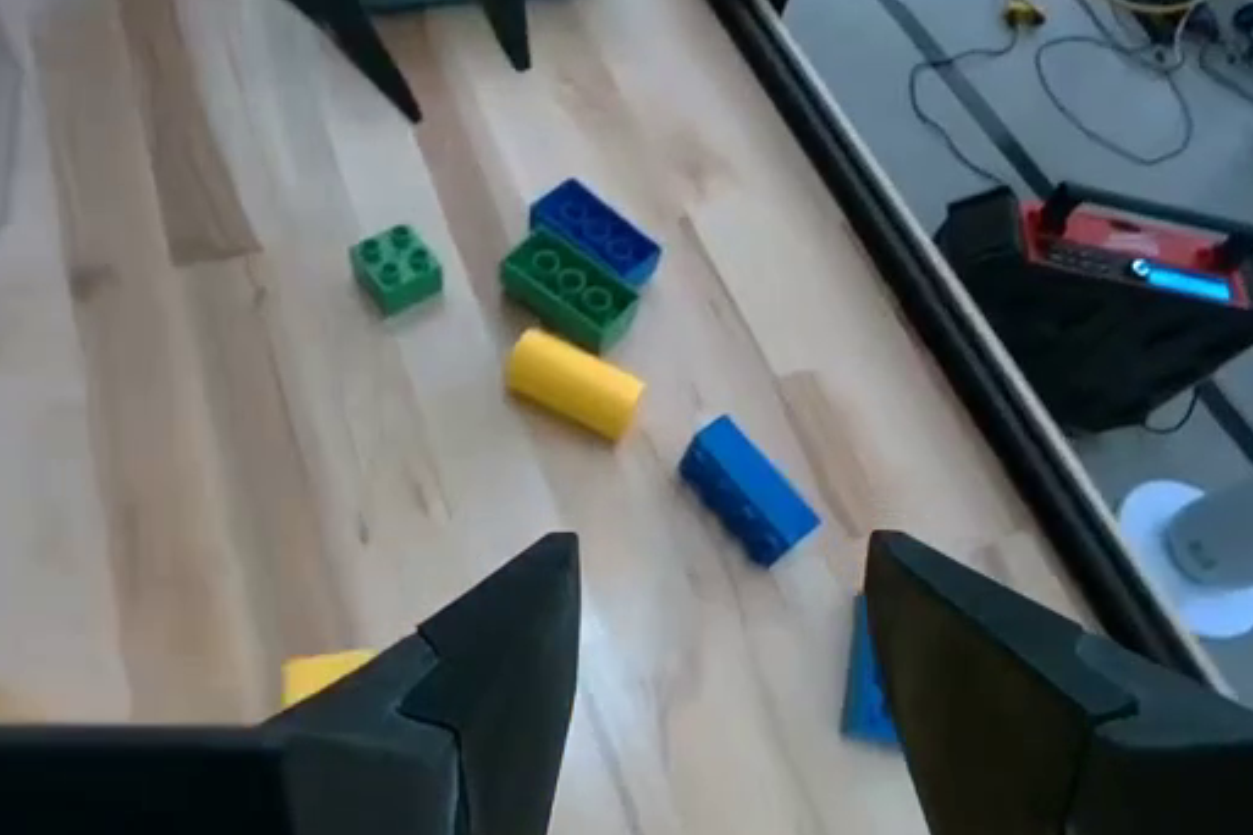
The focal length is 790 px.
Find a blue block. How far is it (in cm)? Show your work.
Location: (748, 489)
Opposite edges: (697, 433), (793, 547)
Size in pixels = √((793 - 697)² + (547 - 433)²) = 149 px
True size ≈ 6.4 cm
Distance = focal length × true size / size in pixels = 790 × 6.4 / 149 = 33.9 cm
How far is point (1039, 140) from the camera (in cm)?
209.0
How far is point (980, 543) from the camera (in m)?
0.39
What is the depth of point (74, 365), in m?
0.34
